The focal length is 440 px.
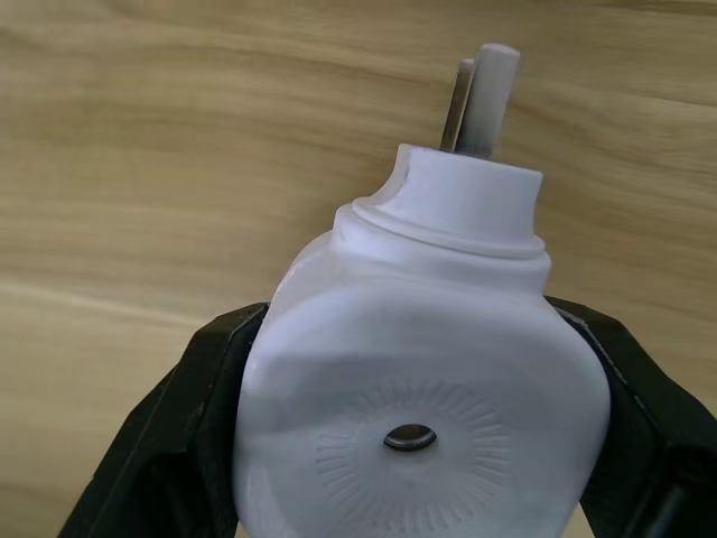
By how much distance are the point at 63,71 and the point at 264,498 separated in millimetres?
120

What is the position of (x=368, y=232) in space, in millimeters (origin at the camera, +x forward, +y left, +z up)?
(68, -1, 6)

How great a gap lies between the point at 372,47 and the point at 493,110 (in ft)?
0.167

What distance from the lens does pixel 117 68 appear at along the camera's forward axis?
11.4 cm

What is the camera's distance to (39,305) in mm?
131

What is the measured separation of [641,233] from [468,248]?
82mm

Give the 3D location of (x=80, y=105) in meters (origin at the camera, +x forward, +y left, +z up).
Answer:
(0.117, 0.076, 0.044)

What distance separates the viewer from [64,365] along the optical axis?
13.5 centimetres

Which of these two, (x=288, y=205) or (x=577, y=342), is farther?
(x=288, y=205)

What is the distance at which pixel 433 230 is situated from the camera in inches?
2.61

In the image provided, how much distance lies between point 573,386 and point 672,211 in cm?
8.3

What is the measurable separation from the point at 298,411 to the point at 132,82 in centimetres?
10.1

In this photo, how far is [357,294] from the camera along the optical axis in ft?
0.206

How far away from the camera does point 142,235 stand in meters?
0.125

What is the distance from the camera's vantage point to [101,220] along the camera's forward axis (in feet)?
0.408

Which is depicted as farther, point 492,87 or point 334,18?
point 334,18

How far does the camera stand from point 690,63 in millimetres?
109

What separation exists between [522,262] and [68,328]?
13.3 centimetres

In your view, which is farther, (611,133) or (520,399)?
(611,133)

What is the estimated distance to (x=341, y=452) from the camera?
6.8 cm

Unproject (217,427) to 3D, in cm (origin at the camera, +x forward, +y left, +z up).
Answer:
(6.3, 2.1, -2.3)
